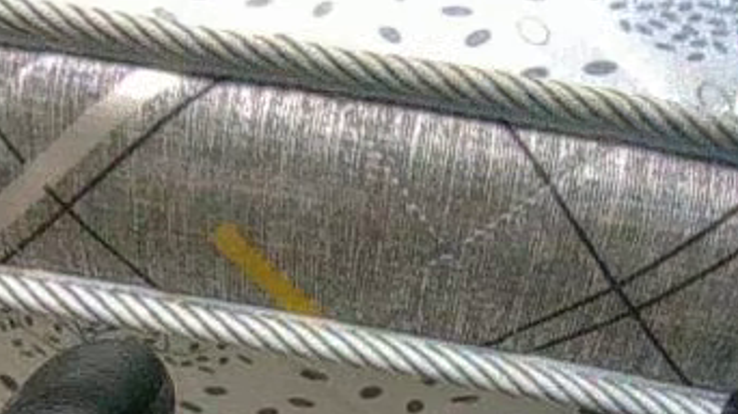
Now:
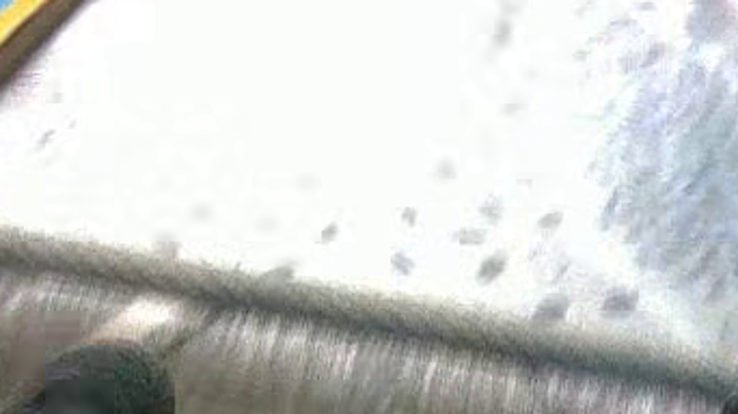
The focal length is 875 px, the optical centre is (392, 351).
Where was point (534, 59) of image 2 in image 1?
out of view
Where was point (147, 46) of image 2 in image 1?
out of view
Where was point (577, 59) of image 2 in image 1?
out of view
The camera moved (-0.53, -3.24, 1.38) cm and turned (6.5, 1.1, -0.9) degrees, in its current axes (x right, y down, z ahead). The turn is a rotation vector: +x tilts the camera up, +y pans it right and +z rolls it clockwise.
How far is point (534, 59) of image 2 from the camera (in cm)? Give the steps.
Same point in image 1: out of view, so can't triangulate
Estimated depth ≈ 26.6 cm
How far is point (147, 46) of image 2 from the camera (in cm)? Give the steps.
Same point in image 1: out of view, so can't triangulate
Estimated depth ≈ 25.7 cm
